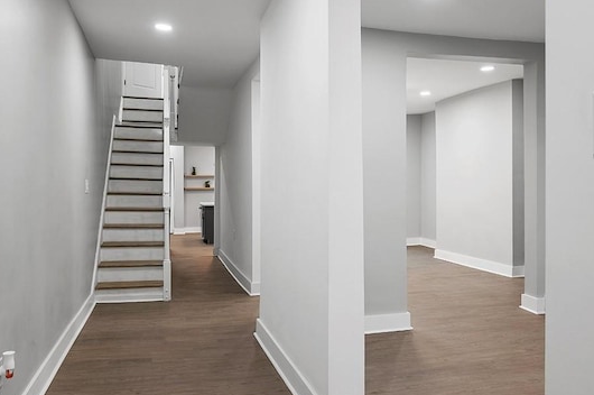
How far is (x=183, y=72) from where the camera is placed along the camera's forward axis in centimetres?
588

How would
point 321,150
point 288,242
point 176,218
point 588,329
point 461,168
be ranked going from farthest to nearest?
1. point 176,218
2. point 461,168
3. point 288,242
4. point 321,150
5. point 588,329

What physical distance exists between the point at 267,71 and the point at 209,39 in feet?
3.89

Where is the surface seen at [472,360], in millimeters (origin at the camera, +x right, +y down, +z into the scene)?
(1178, 1094, 3373)

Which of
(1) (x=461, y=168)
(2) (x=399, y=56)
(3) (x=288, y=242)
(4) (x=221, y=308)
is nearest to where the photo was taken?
(3) (x=288, y=242)

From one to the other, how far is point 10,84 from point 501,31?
3795 mm

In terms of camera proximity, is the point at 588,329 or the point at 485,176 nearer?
the point at 588,329

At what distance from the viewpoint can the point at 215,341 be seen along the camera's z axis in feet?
12.5

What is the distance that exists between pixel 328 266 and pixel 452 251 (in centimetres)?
611

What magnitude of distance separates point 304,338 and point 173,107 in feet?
18.9

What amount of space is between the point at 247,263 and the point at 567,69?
501cm

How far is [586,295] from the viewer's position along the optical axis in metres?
0.94

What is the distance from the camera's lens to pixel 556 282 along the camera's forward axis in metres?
1.02

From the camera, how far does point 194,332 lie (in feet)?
13.3

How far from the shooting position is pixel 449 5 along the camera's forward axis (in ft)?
11.8

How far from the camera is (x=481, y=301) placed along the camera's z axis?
5.15 m

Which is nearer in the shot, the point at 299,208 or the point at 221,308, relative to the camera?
the point at 299,208

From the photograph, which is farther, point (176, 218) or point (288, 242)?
point (176, 218)

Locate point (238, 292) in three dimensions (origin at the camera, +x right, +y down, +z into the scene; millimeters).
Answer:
(-656, 1055, 5602)

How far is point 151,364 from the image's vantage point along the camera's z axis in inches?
131

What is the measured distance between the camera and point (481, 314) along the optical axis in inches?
181

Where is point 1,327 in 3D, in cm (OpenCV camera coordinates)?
(-126, 55, 215)

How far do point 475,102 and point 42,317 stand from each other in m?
6.33
